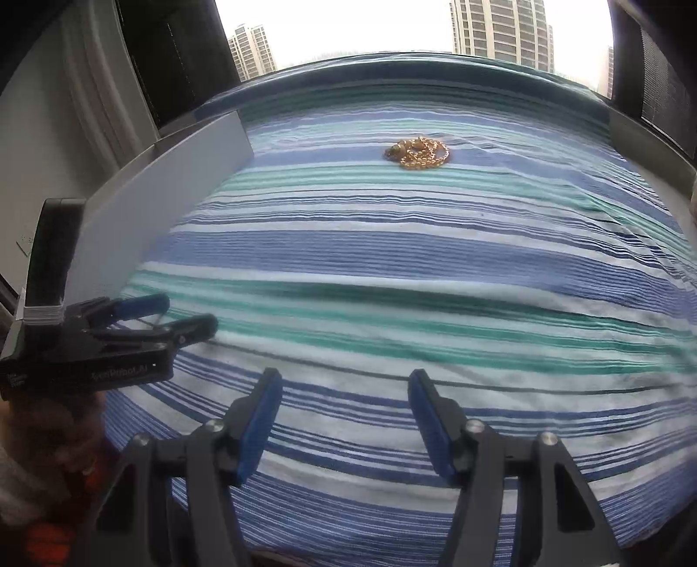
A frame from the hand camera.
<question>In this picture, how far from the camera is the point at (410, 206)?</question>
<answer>24.1 centimetres</answer>
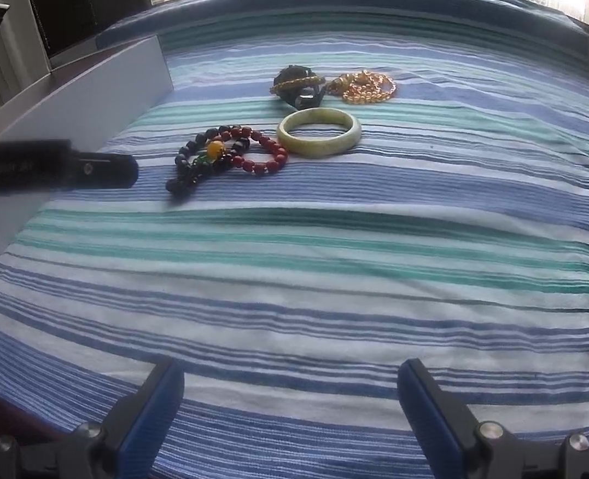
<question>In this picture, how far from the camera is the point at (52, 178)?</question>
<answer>11.6 centimetres</answer>
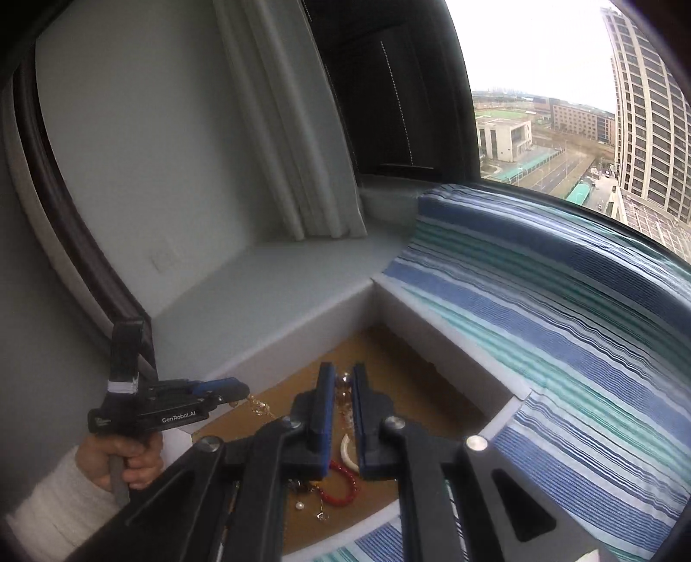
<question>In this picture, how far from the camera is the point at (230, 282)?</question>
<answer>78.5 centimetres</answer>
